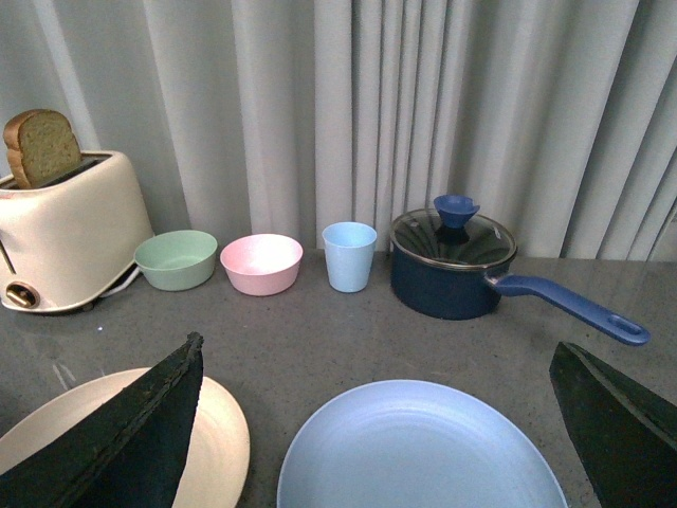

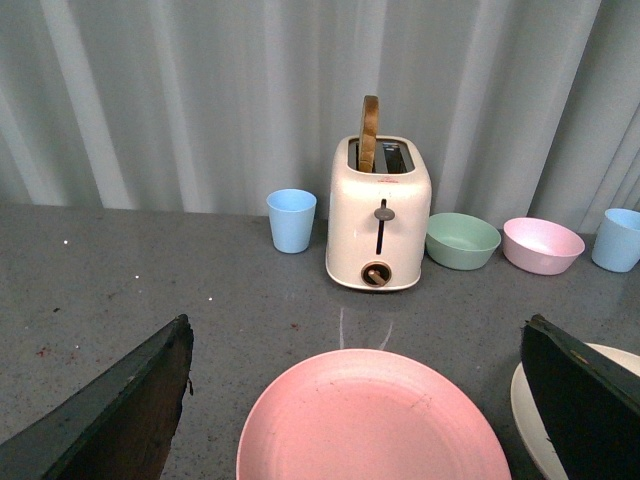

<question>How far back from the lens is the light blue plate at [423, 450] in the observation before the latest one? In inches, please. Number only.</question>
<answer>14.9</answer>
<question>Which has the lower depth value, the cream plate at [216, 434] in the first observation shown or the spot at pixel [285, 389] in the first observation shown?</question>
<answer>cream plate at [216, 434] in the first observation shown</answer>
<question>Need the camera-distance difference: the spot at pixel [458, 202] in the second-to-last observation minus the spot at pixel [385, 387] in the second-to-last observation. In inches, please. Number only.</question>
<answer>5.5</answer>
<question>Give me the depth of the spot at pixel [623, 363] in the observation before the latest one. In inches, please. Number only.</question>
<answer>19.0</answer>
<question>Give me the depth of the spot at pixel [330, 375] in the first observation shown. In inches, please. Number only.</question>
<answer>18.2</answer>
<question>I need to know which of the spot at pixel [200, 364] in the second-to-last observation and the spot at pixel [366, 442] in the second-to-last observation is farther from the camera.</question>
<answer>spot at pixel [366, 442] in the second-to-last observation</answer>
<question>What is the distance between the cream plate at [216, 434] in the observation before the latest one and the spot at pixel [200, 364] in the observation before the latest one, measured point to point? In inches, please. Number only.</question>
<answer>12.5</answer>
